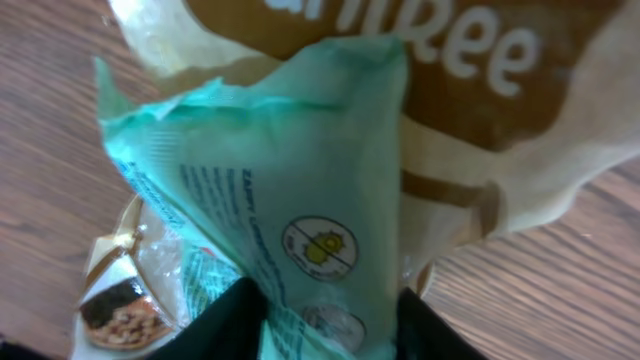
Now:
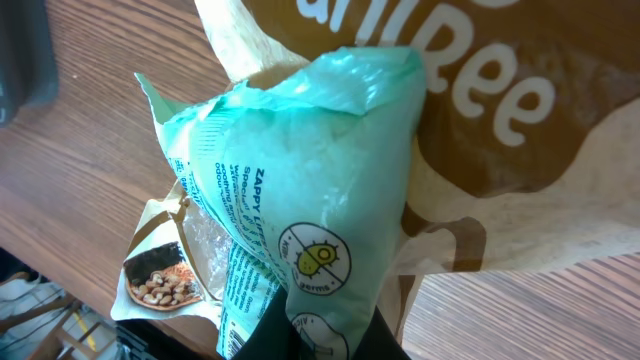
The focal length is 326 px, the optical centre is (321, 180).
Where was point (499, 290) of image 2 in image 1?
[502, 341]
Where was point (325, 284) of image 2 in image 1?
moved
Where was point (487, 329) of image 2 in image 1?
out of view
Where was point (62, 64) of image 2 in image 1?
out of view
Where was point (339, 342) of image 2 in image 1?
on the gripper
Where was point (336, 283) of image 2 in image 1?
moved
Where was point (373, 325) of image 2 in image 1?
on the gripper
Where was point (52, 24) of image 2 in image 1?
out of view
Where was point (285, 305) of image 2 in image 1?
on the gripper
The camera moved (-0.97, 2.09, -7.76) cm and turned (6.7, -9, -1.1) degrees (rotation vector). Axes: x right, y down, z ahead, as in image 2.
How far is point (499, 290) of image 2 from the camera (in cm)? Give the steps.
Same point in image 1: (502, 341)
Lens distortion: small
Corrected for the turn = (502, 341) rotated by (-6.7, 9, 1.1) degrees = (589, 419)
Parallax in y = 419 - 290 = 129 px
Pixels from centre = 419 - 180 = 239 px
Depth = (focal length · move down - pixels from centre · move ahead) / parallax = (326 · 2.09 - 239 · (-7.76)) / 129 = (681.34 - (-1854.64)) / 129 = 2535.98 / 129 = 19.7 cm
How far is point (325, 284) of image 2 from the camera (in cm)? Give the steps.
Same point in image 1: it moved, so can't triangulate
Depth ≈ 6.5 cm
